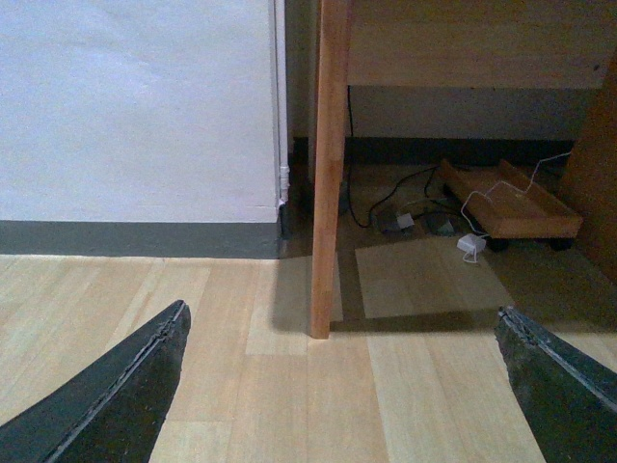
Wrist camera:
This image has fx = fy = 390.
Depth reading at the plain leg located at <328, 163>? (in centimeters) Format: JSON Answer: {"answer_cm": 55.9}
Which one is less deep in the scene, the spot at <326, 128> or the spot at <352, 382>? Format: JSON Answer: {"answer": "spot at <326, 128>"}
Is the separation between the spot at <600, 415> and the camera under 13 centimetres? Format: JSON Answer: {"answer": true}
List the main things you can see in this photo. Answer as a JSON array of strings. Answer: ["wooden leg", "wood-look floor", "white panel", "dark baseboard", "cables", "low wooden platform", "two dark gripper fingers"]
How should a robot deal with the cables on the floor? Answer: Avoid snagging or pulling them.
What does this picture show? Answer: It shows the space beneath a piece of wooden furniture, with an upright wooden leg on a pale wood-look floor, cables and a low wooden platform behind it, and dark gripper fingers at the lower corners.
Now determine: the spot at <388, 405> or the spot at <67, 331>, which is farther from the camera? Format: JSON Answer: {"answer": "spot at <67, 331>"}
